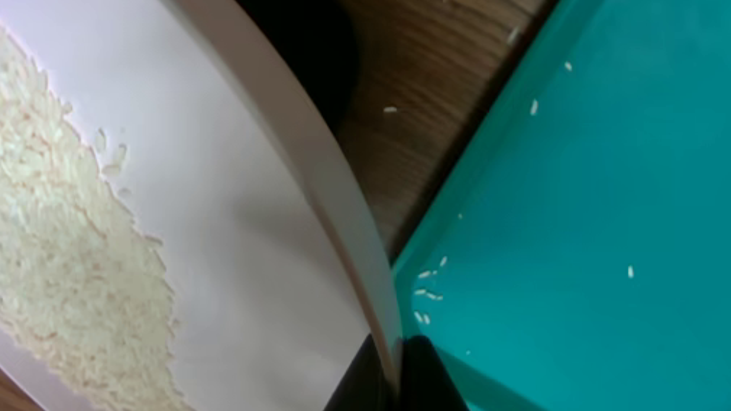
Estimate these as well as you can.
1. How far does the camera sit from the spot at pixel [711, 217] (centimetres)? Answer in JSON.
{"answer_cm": 19.9}
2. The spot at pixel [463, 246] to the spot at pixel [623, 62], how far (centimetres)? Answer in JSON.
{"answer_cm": 10.8}
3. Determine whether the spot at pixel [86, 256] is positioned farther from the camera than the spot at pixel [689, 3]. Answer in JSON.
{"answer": false}
